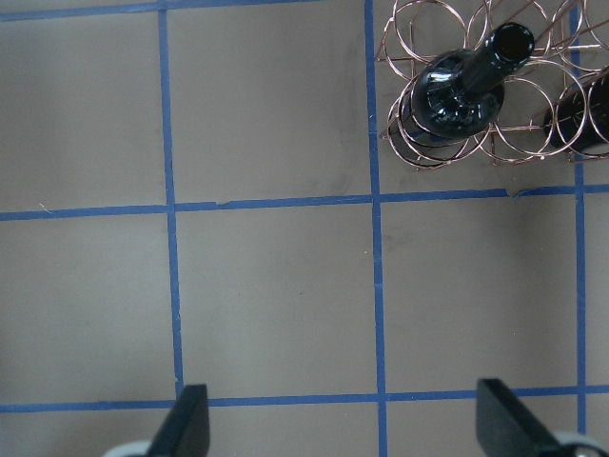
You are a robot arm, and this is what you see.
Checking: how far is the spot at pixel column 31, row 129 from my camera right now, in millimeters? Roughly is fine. 528
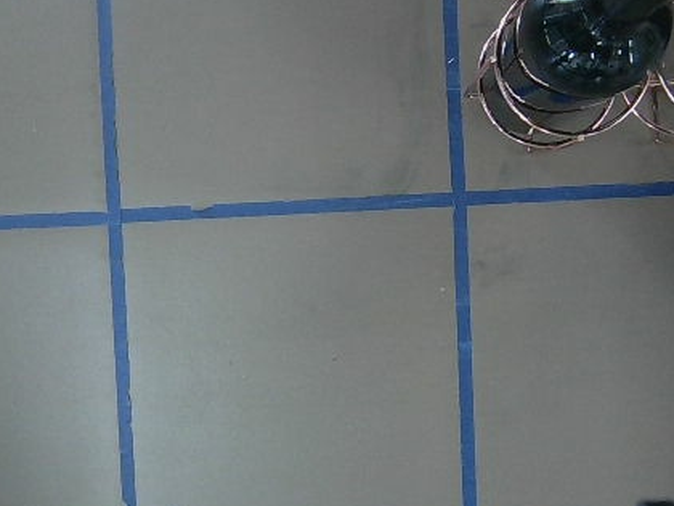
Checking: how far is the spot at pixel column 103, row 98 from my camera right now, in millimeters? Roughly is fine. 527
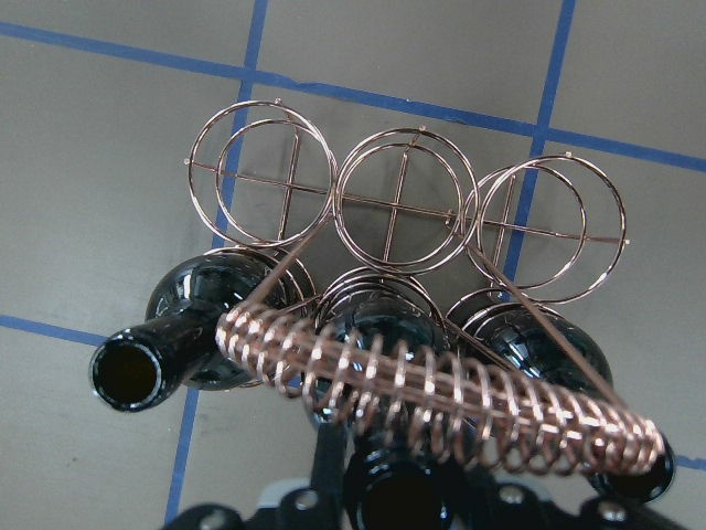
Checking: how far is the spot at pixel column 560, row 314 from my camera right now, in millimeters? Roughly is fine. 415
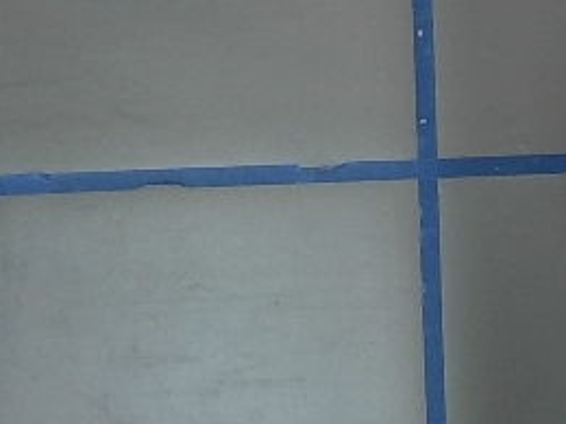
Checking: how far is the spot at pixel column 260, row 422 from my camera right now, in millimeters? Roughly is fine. 518
